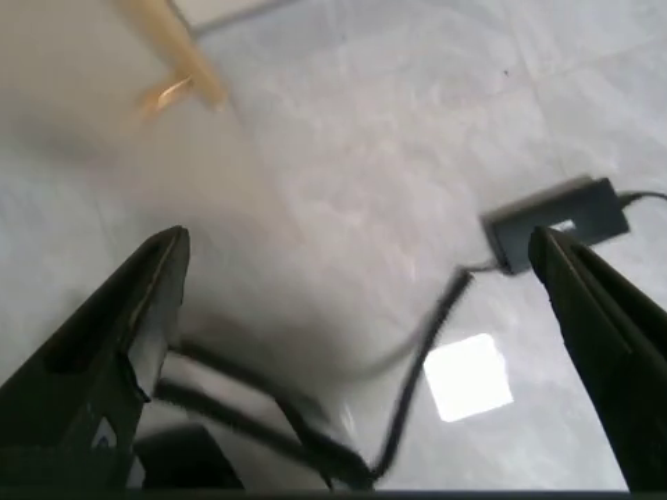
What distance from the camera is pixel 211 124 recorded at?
2.646 feet

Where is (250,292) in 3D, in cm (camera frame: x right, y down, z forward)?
(-14.4, 7.4, 79.0)

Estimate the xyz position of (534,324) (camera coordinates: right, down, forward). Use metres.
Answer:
(0.335, 0.124, 0.754)

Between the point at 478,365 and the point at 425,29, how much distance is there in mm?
589

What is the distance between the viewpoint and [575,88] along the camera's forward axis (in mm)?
764

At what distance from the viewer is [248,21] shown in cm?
80.4

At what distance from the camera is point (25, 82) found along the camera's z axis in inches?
29.46

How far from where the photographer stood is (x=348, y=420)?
772 millimetres

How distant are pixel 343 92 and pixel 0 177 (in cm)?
65.5

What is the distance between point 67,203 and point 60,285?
150 mm

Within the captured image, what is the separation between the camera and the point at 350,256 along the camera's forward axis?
2.561 ft

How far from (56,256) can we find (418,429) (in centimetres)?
71.5

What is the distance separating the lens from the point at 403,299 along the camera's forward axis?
772 millimetres

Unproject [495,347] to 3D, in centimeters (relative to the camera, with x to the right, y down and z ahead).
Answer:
(27.1, 16.4, 75.8)

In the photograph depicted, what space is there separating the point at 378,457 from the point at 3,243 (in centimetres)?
77.9

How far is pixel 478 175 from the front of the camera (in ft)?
2.53

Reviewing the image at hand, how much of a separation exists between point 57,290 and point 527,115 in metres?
0.89

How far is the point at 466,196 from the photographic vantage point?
77.1 cm
